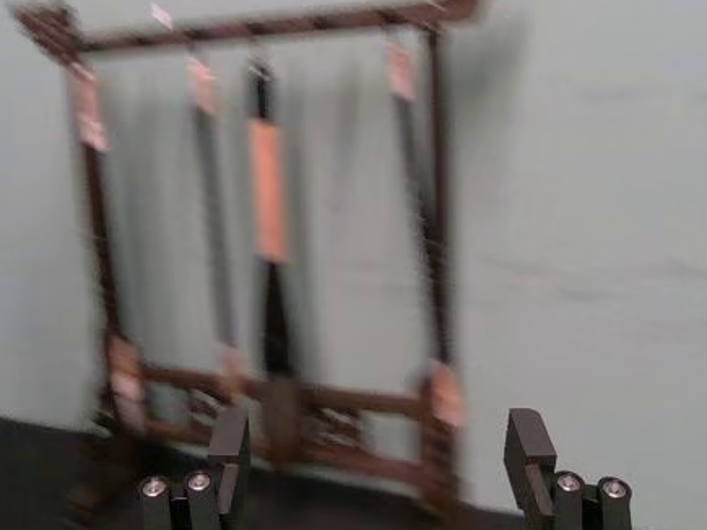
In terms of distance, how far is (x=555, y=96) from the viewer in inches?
14.47

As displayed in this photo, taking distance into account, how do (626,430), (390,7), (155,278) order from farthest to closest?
(155,278) > (626,430) > (390,7)

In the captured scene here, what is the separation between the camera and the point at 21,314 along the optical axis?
599 mm

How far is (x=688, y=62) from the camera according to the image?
33.8cm

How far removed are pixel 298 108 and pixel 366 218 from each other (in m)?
0.088

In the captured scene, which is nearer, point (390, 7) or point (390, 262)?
point (390, 7)

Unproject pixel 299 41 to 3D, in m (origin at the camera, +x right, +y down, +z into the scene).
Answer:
(-0.036, -0.149, 0.416)

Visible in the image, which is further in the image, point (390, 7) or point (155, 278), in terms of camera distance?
point (155, 278)

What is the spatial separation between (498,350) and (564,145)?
0.139 m

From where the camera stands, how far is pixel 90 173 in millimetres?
412

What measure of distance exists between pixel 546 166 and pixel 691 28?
0.105 m

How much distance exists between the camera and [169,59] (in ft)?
1.511

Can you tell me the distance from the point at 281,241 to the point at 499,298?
0.473ft

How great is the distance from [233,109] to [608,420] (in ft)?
1.067

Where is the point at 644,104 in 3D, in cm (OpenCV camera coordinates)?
(16.2, -9.0, 35.2)

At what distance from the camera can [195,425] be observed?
1.522ft

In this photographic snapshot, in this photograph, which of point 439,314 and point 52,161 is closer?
point 439,314

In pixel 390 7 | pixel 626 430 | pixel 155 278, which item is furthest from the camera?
pixel 155 278

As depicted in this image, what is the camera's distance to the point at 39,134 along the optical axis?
0.535m

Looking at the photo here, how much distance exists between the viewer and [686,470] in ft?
1.309

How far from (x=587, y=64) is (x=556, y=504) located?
0.947 feet

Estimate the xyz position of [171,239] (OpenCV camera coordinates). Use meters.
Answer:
(-0.144, -0.020, 0.505)

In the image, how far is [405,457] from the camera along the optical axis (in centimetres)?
46.1
